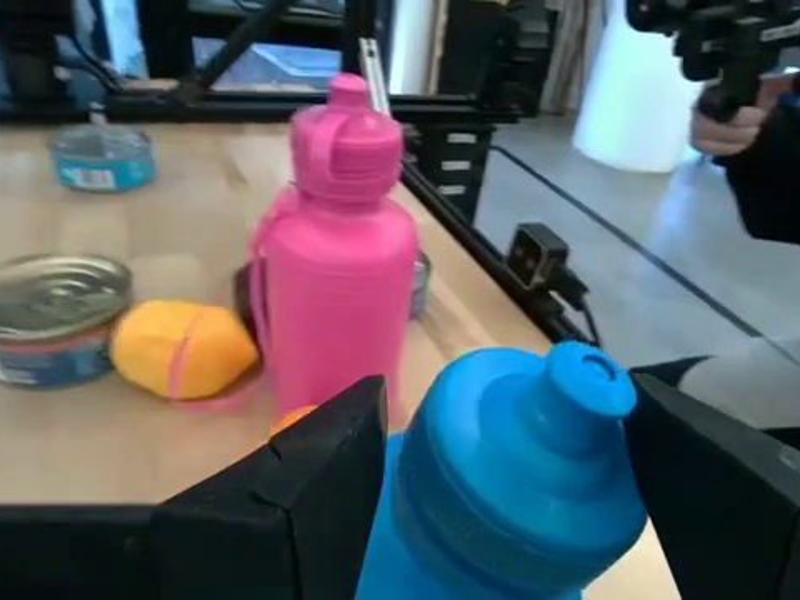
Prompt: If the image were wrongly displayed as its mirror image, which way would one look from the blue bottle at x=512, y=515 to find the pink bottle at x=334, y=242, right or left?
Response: Right.

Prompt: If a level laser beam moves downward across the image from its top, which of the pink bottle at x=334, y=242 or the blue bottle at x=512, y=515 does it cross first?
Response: The pink bottle.

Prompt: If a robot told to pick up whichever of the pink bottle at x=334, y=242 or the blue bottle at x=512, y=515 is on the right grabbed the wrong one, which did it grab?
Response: The pink bottle.

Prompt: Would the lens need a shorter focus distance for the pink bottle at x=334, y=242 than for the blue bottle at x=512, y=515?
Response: No.

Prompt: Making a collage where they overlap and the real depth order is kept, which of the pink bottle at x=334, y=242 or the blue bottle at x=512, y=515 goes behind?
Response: The pink bottle.

